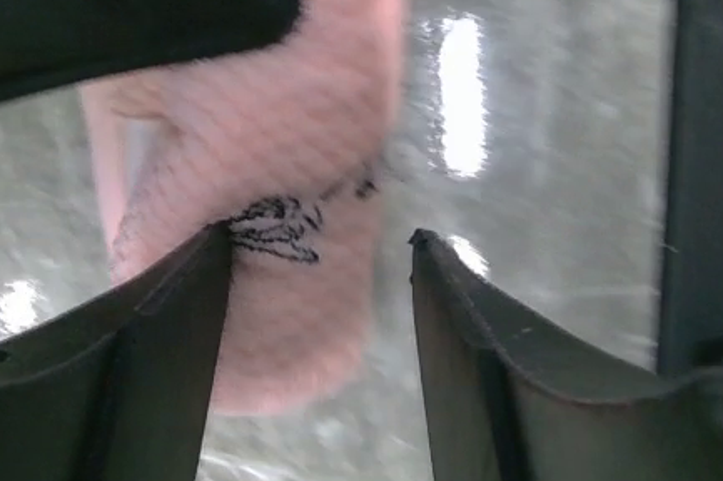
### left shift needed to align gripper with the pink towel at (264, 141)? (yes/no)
yes

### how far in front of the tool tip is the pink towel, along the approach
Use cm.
1.8

